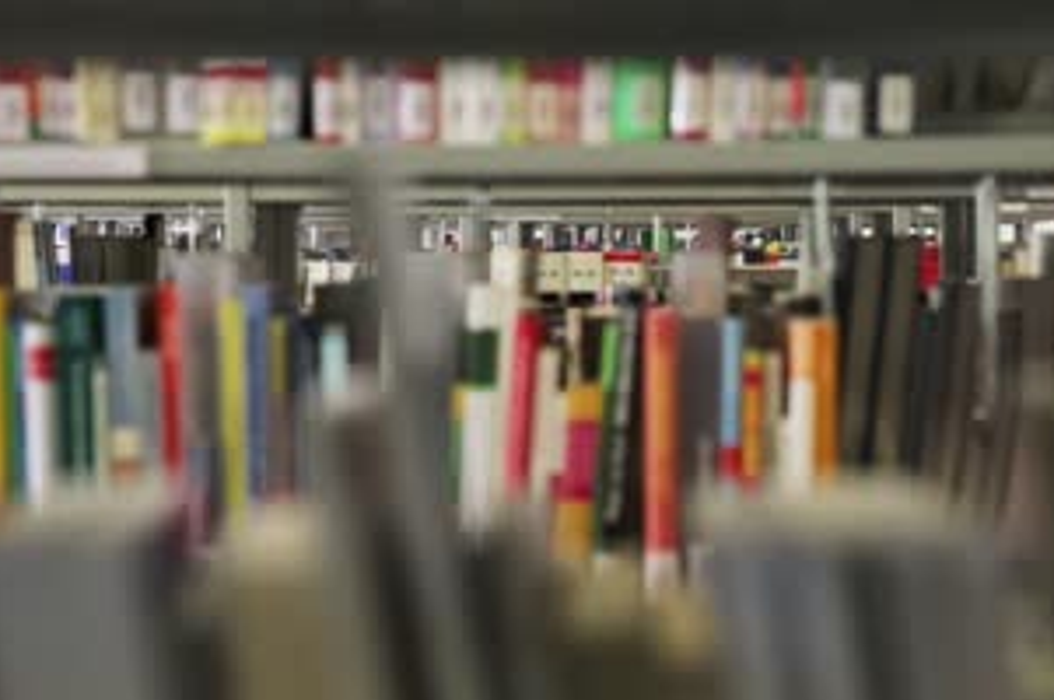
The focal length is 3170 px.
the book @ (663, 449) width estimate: 0.1 ft
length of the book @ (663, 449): 0.8 ft
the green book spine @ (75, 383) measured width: 0.1 ft
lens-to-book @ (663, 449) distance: 9.5 ft
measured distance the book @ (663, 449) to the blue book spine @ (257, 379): 1.2 ft
